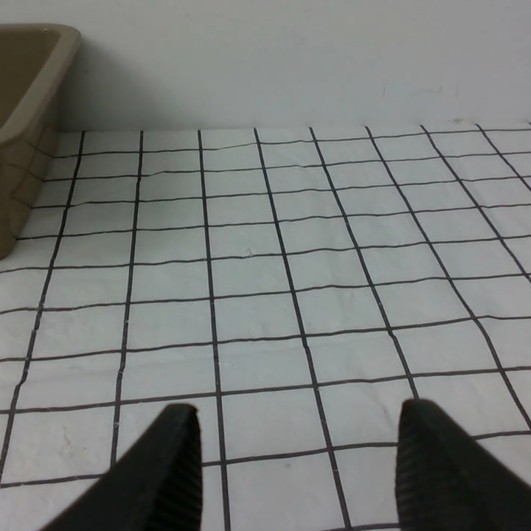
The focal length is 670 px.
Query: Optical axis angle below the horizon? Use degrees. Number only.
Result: 35
